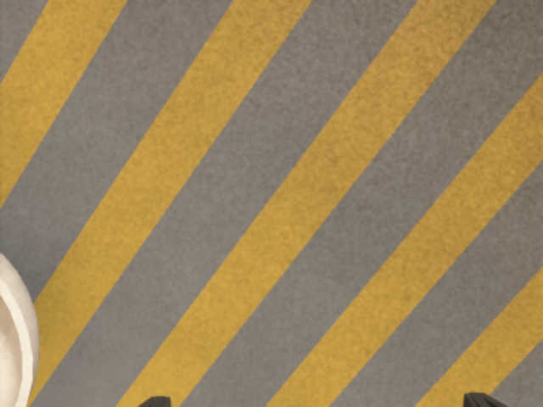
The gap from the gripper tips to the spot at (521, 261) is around 9.3 centimeters.
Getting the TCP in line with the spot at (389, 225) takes 2.9 centimeters to the right and 4.6 centimeters up.
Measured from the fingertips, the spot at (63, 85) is 13.3 centimeters away.
